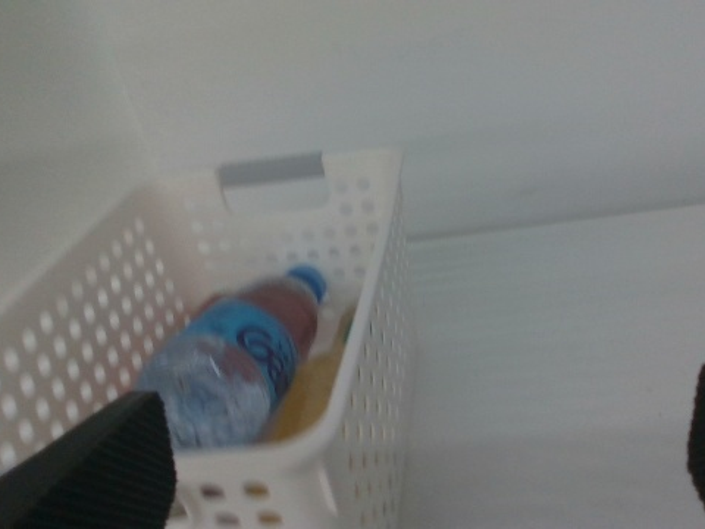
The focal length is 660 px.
Relative to the gripper, is the point at x=270, y=171 on the left? Write 1 for yes and 0 for no. Answer: 1
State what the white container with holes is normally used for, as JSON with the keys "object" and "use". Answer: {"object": "white plastic basket", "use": "storing and carrying items"}
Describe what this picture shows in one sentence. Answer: A white perforated plastic basket holding a clear plastic bottle with a blue label and a tan object stands on a white surface, with dark gripper fingers at the edges of the view.
How far forward, along the gripper's axis, is the dustbin at x=372, y=338 from the tips of the jaws? Answer: 140 millimetres
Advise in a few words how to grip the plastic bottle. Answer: Gently around the middle, without crushing it.
Am I, at my fingertips, closer than 120 millimetres to the point at x=212, y=307? Write 1 for yes and 0 for no. Answer: 0
